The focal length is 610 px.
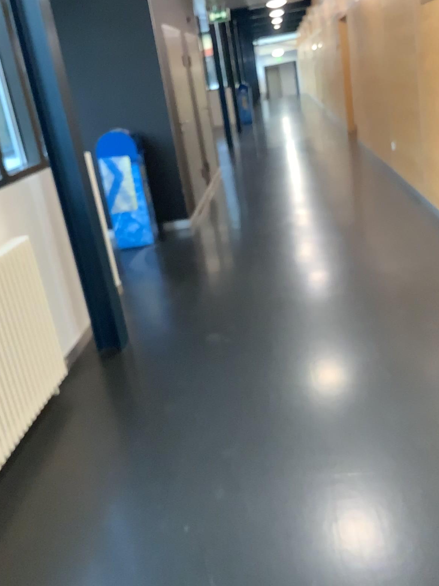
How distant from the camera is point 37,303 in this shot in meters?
2.89

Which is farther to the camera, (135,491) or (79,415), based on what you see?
(79,415)

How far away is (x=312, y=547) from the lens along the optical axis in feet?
6.20

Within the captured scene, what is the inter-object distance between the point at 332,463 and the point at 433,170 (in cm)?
317

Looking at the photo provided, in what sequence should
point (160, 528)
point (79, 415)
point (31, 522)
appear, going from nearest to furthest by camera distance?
point (160, 528) < point (31, 522) < point (79, 415)

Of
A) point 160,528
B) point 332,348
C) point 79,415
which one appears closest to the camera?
point 160,528

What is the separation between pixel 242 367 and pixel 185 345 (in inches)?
19.6

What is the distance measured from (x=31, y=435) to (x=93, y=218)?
122cm

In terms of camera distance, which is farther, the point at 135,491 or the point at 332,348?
the point at 332,348

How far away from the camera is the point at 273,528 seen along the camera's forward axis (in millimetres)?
1997

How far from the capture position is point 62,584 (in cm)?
192

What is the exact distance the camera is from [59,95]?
3.11m

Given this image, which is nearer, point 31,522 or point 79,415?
point 31,522

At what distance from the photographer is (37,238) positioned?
323cm

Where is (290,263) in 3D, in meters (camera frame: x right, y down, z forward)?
(0.53, -0.22, 4.56)

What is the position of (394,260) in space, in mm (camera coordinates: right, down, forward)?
(1229, -226, 4265)

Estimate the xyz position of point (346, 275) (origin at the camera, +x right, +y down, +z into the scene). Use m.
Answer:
(0.87, -0.12, 4.15)

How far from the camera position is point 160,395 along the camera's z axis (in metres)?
2.98

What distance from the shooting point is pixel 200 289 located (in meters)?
4.35

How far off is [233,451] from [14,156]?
6.86ft

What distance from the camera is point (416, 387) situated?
265 cm

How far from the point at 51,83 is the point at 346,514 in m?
2.44

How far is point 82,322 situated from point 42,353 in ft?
2.54
